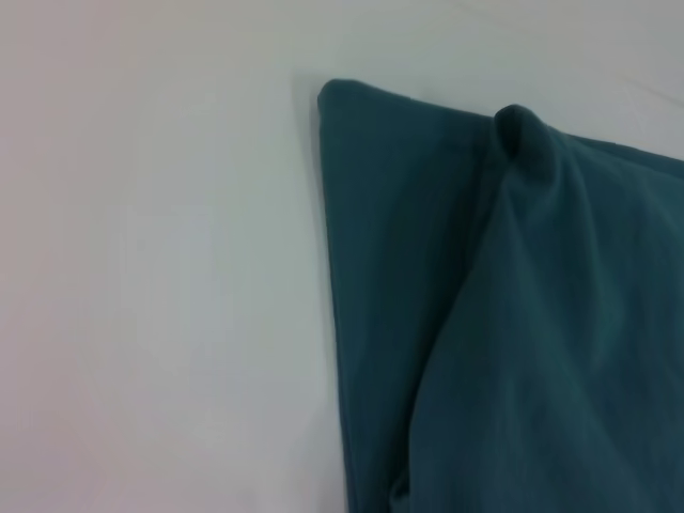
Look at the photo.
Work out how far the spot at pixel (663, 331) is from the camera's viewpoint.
30.2 cm
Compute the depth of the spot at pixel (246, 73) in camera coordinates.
27.1 cm
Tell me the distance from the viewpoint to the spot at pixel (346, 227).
26.0 cm
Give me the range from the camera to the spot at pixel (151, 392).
20.8 cm
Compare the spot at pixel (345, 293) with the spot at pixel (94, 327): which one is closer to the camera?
the spot at pixel (94, 327)
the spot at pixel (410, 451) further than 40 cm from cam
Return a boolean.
false
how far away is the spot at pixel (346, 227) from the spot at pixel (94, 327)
10.3 cm
